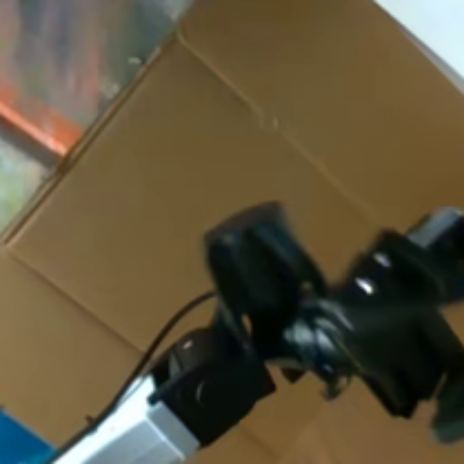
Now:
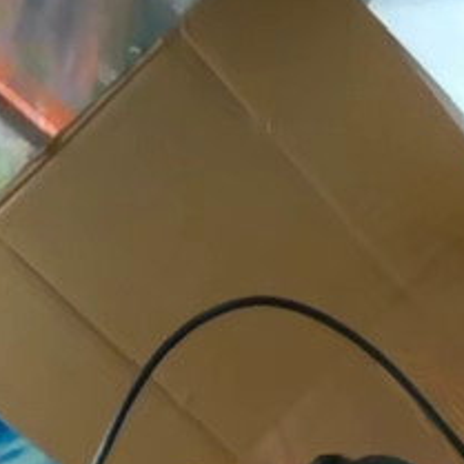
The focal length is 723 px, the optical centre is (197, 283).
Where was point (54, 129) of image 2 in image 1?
[63, 148]
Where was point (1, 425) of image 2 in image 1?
[42, 443]
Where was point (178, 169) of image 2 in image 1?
[190, 174]
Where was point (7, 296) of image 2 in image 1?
[35, 317]
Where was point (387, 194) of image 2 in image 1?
[402, 175]
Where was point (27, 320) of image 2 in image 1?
[57, 339]
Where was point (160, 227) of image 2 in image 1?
[178, 233]
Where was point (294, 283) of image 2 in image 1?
hidden
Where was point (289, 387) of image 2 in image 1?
hidden
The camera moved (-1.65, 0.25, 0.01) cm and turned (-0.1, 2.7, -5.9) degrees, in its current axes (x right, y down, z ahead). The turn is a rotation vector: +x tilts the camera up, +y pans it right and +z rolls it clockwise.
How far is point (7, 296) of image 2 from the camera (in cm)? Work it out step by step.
In image 1: (35, 317)
Lens distortion: small
Corrected for the turn = (35, 317) rotated by (0.1, -2.7, 5.9) degrees = (-4, 297)
Shift in x = -4 - 7 = -11 px
Pixels from centre = -4 - 197 = -201 px
Depth = (focal length × move right - pixels from centre × move ahead) / shift = (723 × (-1.65) - (-201) × 0.01) / (-11) = (-1192.95 - (-2.01)) / (-11) = -1190.94 / (-11) = 108.3 cm
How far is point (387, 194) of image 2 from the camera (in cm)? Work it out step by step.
In image 1: (402, 175)
Lens distortion: small
Corrected for the turn = (402, 175) rotated by (0.1, -2.7, 5.9) degrees = (376, 195)
Shift in x = 376 - 387 = -11 px
Pixels from centre = 376 - 197 = 179 px
Depth = (focal length × move right - pixels from centre × move ahead) / shift = (723 × (-1.65) - 179 × 0.01) / (-11) = (-1192.95 - 1.79) / (-11) = -1194.74 / (-11) = 108.6 cm
